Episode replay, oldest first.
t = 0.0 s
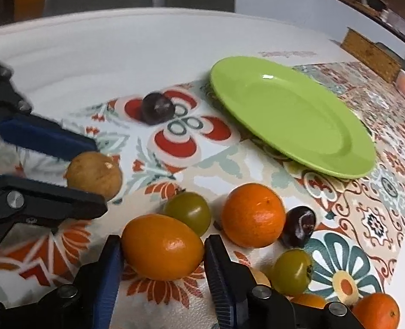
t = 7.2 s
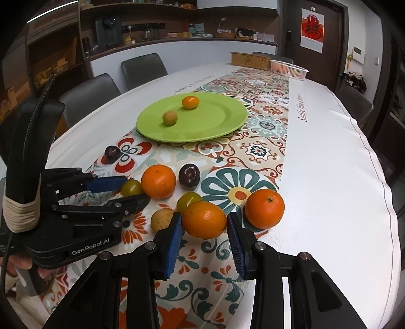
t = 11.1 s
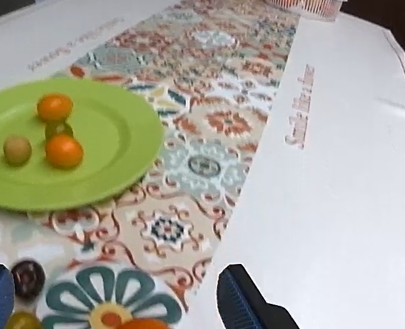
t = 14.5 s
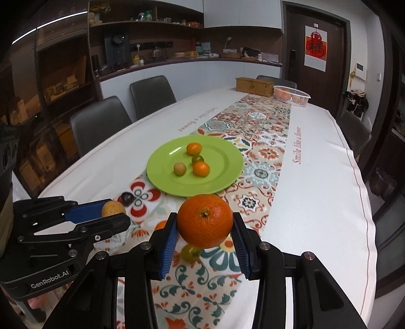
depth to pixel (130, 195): 0.277m.
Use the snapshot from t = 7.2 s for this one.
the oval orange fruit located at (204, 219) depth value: 0.110m.
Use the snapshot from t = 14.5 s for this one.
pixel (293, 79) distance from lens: 1.687m.
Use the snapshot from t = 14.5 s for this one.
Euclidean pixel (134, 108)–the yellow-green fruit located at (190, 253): 1.177m.
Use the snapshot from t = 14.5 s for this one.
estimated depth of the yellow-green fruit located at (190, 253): 0.192m.
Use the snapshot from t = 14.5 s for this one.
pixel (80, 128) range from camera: 0.668m.
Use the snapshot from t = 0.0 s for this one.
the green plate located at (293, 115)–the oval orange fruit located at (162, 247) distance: 0.247m.
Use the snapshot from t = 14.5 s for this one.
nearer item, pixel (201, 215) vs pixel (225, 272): Pixel (201, 215).
